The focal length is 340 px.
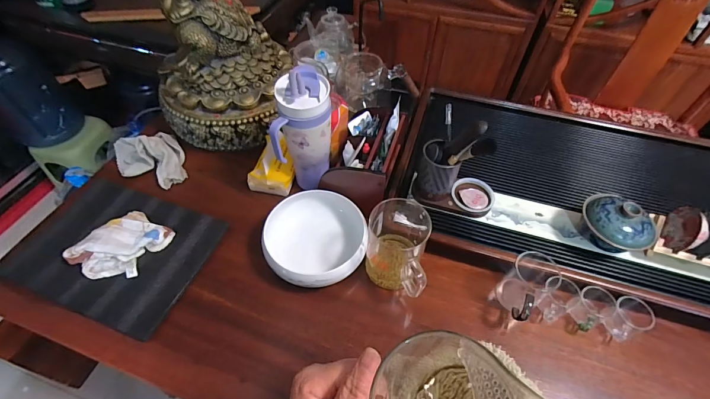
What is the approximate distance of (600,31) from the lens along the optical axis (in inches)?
67.85

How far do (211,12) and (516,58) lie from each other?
1774 millimetres

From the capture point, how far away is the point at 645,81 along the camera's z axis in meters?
1.40

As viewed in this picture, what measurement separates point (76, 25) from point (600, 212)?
6.975 ft

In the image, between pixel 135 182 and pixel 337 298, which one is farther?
pixel 135 182

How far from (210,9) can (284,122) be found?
0.34m

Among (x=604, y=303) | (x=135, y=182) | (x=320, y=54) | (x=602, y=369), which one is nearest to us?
(x=602, y=369)

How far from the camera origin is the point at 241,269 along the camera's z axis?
648mm

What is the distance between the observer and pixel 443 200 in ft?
2.23

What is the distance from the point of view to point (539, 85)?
1936mm

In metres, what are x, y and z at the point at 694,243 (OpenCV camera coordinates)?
(0.589, 0.076, 0.583)

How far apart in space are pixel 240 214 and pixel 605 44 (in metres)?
2.02

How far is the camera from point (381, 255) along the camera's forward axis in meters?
0.64

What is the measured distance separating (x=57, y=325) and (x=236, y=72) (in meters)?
0.60

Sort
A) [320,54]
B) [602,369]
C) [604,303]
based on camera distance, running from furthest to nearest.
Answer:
[320,54], [604,303], [602,369]

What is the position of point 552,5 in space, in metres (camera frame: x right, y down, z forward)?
(1.011, -0.992, 1.721)

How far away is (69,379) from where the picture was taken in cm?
77.2

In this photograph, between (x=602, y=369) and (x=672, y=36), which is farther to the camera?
(x=672, y=36)

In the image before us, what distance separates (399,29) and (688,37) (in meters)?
1.45

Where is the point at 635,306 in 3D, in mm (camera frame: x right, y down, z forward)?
(485, 185, 582)

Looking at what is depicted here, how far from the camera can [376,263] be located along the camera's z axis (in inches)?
24.97

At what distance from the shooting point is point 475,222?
2.214 ft

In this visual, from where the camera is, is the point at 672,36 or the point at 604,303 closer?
the point at 604,303
